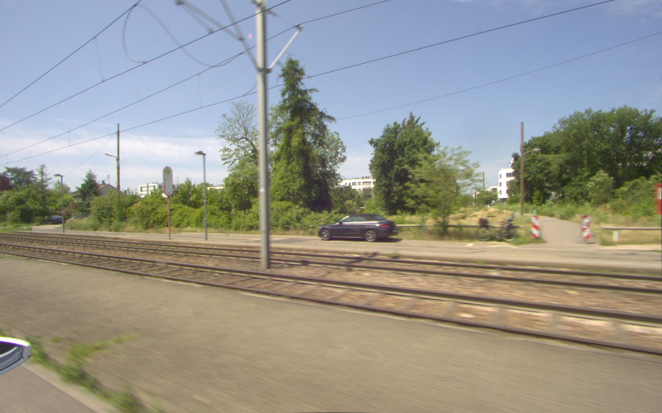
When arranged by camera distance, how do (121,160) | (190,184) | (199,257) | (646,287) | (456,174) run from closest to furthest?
(646,287) < (199,257) < (456,174) < (121,160) < (190,184)

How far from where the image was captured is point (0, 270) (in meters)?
8.61

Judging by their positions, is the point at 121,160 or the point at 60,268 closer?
the point at 60,268

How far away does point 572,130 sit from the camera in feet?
176

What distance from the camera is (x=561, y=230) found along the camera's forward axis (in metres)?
21.0

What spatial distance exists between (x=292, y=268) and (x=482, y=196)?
42.7 ft

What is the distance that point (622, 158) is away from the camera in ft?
165

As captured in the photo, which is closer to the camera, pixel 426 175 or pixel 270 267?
pixel 270 267

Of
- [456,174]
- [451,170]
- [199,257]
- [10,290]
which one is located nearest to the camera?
[10,290]

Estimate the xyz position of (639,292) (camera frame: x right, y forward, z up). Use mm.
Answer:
(5629, 6180, -1398)

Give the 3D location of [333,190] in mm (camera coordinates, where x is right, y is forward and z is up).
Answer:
(251, 41128, 2633)

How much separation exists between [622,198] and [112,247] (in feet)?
170

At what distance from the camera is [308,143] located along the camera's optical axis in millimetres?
36210

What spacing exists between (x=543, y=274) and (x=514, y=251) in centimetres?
516

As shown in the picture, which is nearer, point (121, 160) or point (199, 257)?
point (199, 257)

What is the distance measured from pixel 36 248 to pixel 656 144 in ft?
226

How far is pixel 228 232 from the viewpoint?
25640 mm

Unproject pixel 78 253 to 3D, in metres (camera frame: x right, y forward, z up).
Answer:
(-10.46, 13.97, -1.61)

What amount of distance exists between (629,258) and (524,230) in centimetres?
696

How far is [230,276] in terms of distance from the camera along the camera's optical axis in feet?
29.1

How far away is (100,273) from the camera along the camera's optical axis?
791cm

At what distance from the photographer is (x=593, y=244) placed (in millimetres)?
15227

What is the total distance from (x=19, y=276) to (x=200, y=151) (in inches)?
421
